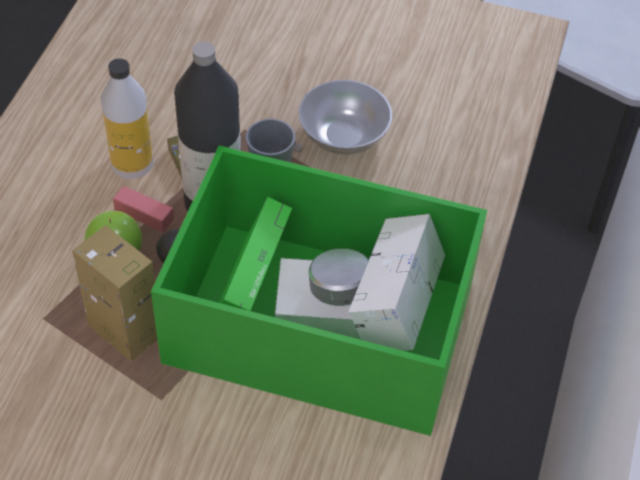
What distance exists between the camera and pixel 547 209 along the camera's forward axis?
2.992 meters

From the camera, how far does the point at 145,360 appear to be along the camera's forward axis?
169.8 centimetres

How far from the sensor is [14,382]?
1.672 meters

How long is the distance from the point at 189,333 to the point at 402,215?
0.336 meters

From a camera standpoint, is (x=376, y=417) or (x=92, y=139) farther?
(x=92, y=139)

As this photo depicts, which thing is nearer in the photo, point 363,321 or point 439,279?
point 363,321

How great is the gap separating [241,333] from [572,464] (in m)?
0.540

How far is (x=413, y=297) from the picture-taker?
1.596 meters

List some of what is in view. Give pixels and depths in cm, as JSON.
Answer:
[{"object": "box", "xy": [117, 291], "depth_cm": 156.9}, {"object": "block", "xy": [143, 208], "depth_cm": 182.5}]

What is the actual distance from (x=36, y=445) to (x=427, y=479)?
0.510 metres

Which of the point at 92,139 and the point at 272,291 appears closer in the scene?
the point at 272,291

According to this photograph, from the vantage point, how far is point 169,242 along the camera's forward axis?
175.6cm

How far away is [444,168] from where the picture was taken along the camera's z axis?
193.0 centimetres

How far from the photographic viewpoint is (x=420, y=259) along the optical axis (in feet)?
5.349

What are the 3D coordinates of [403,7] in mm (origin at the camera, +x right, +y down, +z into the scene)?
(145, -405, 2156)

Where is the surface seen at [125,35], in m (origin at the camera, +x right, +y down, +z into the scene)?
(-0.329, -0.345, 2.093)

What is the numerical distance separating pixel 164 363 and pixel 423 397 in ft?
1.202

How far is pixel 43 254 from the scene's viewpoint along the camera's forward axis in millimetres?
1806
